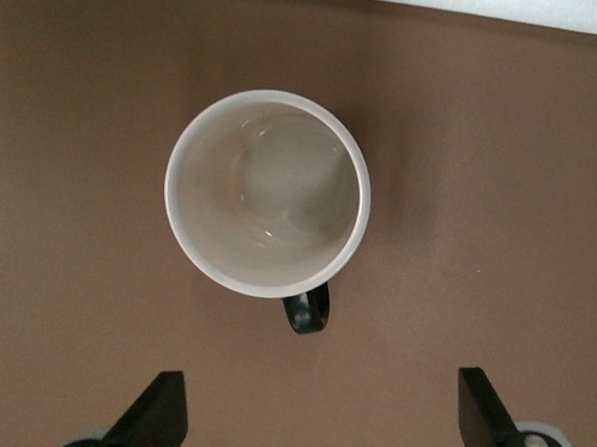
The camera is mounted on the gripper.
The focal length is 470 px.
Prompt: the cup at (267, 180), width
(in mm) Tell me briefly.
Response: A gripper closing on the cup at (267, 180) needs an opening of about 96 mm.

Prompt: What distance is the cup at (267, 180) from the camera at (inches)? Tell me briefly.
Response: The distance from the camera to the cup at (267, 180) is 11.6 in.

